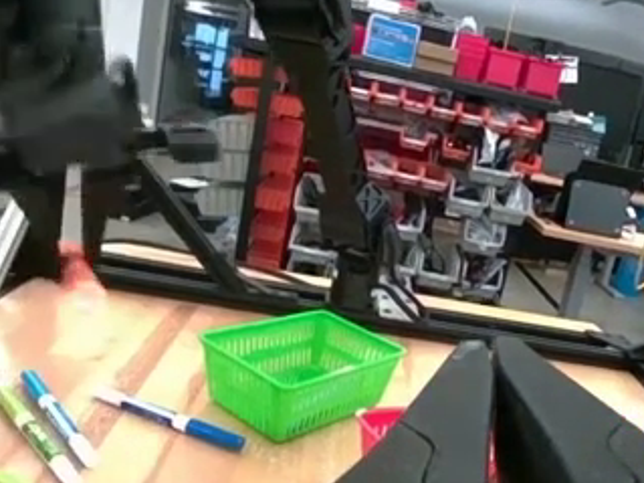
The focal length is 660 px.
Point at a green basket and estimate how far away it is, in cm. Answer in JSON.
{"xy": [287, 393], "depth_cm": 48.9}
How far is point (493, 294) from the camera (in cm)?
235.3
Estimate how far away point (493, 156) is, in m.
2.214
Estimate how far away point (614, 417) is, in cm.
7.5
